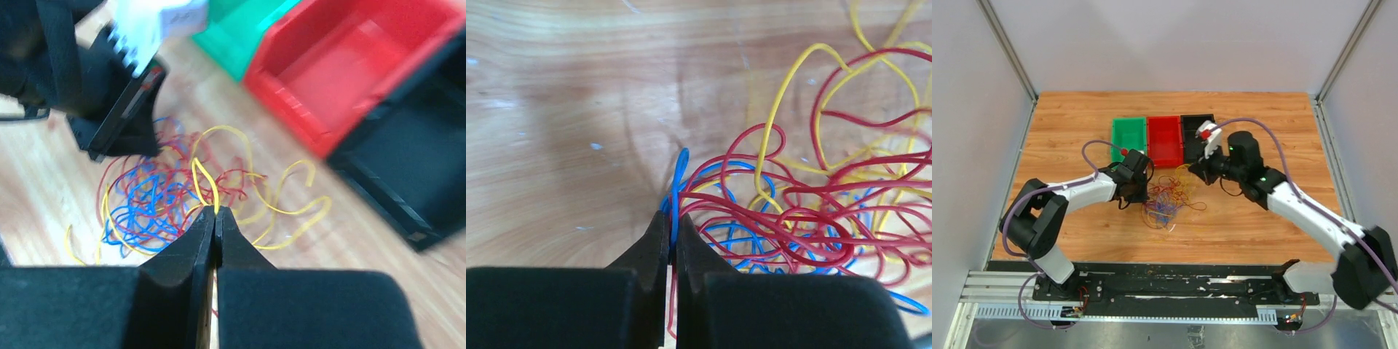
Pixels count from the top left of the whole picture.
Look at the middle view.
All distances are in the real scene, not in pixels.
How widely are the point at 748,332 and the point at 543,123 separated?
113 mm

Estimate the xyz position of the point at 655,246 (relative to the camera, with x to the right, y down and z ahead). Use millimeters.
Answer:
(-14, 22, 97)

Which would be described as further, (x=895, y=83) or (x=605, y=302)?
(x=895, y=83)

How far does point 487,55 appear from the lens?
3.99 inches

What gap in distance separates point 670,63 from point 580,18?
37 mm

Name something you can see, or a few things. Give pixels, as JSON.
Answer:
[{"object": "blue cable", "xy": [674, 190]}]

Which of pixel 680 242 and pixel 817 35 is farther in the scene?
pixel 817 35

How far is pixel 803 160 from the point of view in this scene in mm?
170

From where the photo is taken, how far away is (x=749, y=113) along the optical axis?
147 millimetres

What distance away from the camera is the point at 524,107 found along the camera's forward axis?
0.367 ft

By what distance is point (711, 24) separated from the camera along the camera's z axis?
125mm

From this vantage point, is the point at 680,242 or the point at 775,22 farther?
the point at 775,22

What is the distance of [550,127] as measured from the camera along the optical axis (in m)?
0.118

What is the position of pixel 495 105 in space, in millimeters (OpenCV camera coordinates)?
(-73, -25, 108)

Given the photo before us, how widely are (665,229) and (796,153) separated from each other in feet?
0.282

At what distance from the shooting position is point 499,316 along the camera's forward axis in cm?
2.9

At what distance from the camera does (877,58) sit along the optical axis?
16.0 centimetres

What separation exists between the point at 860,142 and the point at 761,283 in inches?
6.69
